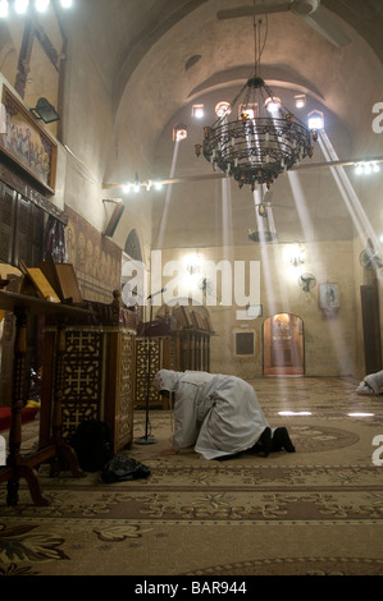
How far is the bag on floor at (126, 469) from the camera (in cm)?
302.0
